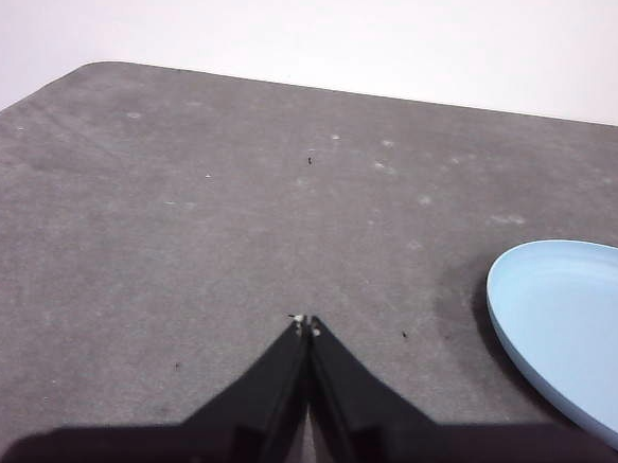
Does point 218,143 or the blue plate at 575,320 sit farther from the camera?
It's point 218,143.
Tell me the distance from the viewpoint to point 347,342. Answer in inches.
It's roughly 11.7 inches from the lens.
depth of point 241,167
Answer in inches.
Looks like 19.1 inches.
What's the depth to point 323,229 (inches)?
About 16.0 inches from the camera.
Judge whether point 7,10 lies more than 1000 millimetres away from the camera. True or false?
false
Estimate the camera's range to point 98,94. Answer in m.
Close to 0.612 metres.
